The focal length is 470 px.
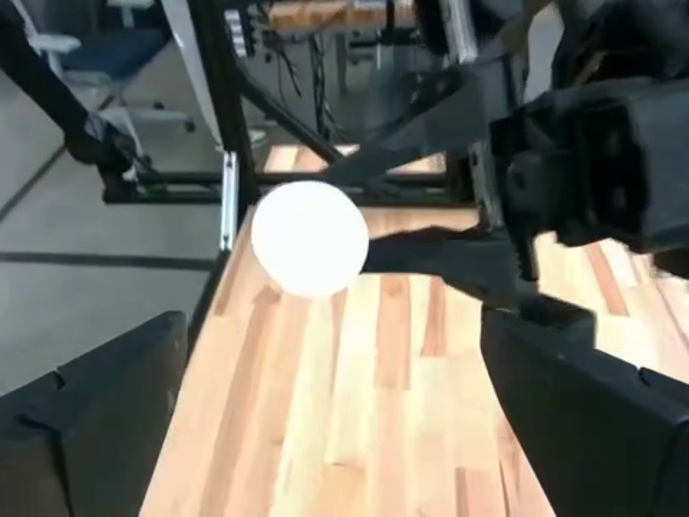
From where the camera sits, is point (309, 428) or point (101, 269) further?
point (101, 269)

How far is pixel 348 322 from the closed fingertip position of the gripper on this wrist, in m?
0.512

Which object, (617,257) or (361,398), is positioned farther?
(617,257)

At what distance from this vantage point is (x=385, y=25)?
156.9 centimetres

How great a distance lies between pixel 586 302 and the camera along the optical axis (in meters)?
0.626

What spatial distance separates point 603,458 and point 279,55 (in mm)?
1872

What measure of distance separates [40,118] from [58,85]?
300.3 cm

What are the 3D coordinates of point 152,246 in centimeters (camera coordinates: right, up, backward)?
(-86.2, 5.5, -202.8)

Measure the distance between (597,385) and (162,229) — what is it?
2219 millimetres

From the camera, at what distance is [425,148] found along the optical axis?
0.579ft

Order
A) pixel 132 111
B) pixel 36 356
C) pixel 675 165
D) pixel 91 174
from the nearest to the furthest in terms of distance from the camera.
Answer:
pixel 675 165
pixel 36 356
pixel 91 174
pixel 132 111

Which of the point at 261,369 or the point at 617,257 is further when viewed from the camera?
the point at 617,257

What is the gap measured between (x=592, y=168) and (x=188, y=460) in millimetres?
484

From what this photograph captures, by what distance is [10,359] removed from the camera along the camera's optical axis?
64.21 inches

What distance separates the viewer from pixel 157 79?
3.073 m

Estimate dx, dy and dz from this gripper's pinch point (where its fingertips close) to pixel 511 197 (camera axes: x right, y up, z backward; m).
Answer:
(0.061, 0.040, -0.068)

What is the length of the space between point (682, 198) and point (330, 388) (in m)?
0.459

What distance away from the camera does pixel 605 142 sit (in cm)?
15.2

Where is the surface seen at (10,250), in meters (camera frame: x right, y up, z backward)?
(-1.585, 0.037, -2.068)

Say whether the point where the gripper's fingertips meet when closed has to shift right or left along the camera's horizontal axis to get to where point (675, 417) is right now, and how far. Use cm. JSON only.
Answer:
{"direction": "right", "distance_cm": 4.3}

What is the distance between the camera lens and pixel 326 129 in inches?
75.95

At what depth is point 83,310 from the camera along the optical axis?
1783 mm

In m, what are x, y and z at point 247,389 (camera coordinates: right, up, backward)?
(-0.116, -0.157, -0.550)

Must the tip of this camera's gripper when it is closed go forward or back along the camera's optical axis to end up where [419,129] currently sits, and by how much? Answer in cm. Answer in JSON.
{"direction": "forward", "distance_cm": 6.2}

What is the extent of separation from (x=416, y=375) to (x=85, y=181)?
2.467 m

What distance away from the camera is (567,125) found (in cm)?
16.1

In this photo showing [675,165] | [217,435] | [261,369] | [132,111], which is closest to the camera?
[675,165]
